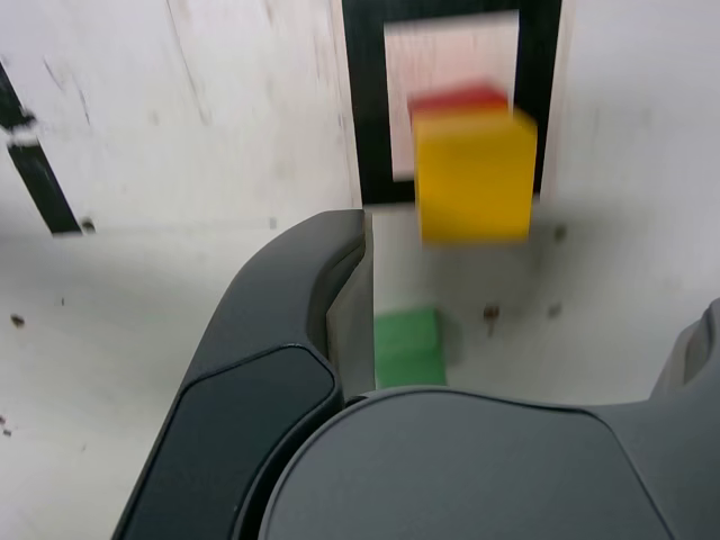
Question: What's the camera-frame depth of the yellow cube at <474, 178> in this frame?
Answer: 0.153 metres

